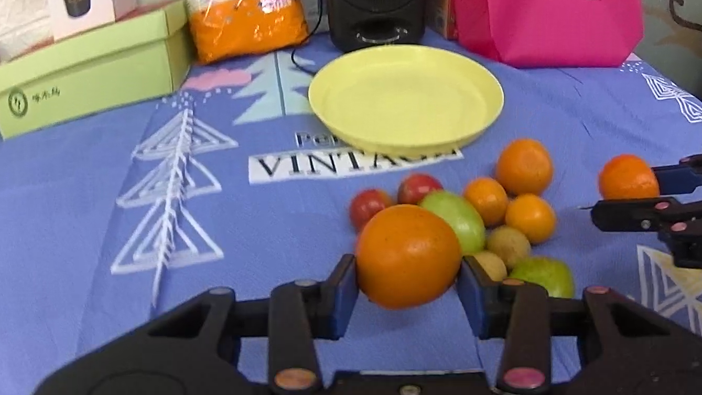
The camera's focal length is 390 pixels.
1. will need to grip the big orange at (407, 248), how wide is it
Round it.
It measures about 0.04m.
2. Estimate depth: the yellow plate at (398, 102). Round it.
0.38m, roughly.
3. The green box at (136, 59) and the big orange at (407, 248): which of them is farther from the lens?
The green box is farther.
